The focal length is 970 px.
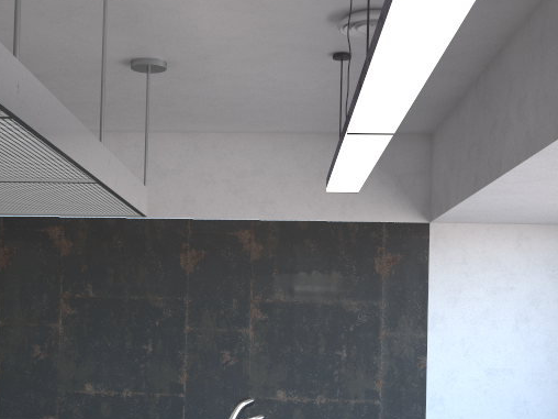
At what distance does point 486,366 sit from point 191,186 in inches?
124

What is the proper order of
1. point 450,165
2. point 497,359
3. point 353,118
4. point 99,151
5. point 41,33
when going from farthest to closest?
point 497,359 → point 450,165 → point 41,33 → point 99,151 → point 353,118

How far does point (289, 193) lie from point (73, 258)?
2126mm

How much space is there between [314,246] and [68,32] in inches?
148

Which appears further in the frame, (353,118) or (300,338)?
(300,338)

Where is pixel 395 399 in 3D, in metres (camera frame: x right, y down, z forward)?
(1.06, 1.73, 8.92)

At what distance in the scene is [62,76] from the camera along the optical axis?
23.3ft

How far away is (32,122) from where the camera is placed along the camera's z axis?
3537mm

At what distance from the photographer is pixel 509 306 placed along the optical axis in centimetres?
902

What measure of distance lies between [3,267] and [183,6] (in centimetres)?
443

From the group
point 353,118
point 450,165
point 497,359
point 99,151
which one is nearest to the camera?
point 353,118

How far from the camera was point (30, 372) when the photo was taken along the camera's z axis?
29.4 feet

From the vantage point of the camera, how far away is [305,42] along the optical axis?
6.24 meters

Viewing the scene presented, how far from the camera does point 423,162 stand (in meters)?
9.17

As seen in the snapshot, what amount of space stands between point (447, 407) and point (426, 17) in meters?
6.67

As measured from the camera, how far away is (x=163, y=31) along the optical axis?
19.7 feet

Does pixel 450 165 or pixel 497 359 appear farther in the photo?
pixel 497 359

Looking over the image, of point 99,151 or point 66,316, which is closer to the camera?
point 99,151

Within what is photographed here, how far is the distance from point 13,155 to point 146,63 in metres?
2.45

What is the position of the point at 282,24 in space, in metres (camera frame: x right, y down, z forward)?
(0.02, -1.08, 5.87)

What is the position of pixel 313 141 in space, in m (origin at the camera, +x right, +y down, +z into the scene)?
(0.31, -0.62, 9.19)

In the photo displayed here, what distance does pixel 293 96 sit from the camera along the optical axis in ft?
25.3

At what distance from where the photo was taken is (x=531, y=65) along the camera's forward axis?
5610mm
